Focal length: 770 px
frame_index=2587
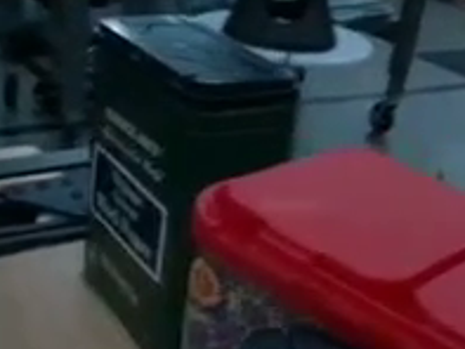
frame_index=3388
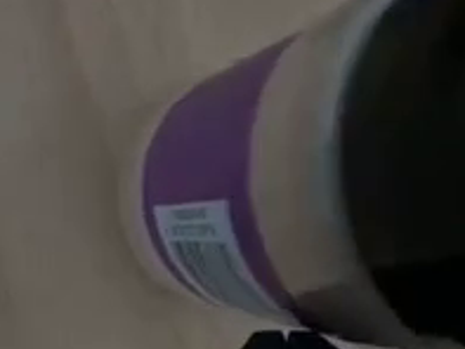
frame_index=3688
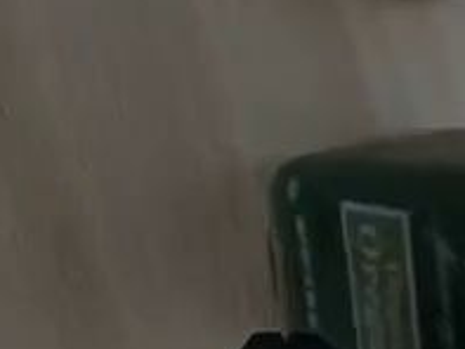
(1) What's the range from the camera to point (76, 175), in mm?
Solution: 130 millimeters.
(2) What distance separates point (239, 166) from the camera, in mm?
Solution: 141 millimeters.
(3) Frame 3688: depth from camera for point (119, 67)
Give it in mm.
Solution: 132 millimeters.
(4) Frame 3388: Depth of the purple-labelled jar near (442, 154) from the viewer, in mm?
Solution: 62 millimeters.
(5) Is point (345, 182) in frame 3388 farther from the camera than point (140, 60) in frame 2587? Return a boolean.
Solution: False
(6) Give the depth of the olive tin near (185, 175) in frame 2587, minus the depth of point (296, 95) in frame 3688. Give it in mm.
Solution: 33 millimeters.
